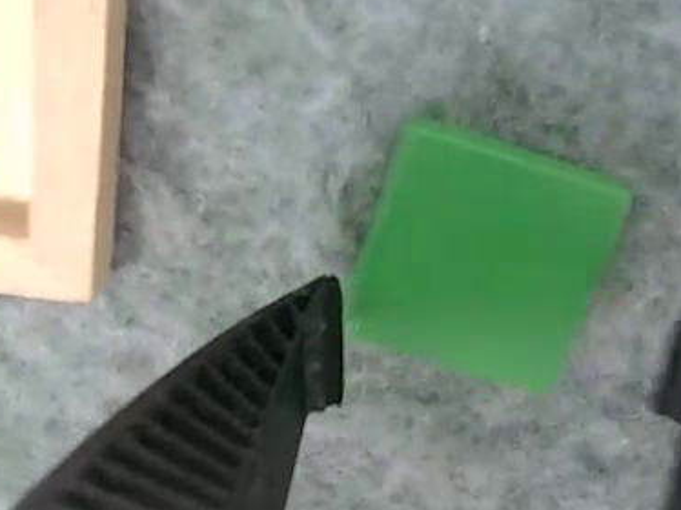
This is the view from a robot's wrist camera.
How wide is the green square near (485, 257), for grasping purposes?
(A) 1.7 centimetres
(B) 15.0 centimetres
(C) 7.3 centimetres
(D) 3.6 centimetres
(D) 3.6 centimetres
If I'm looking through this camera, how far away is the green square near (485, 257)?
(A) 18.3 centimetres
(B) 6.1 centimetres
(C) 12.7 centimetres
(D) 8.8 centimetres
(C) 12.7 centimetres
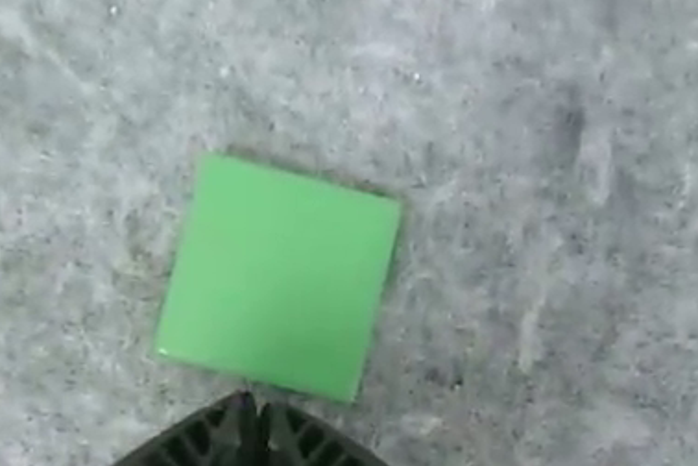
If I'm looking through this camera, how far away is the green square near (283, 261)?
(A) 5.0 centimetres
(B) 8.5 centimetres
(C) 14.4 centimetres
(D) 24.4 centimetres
(C) 14.4 centimetres
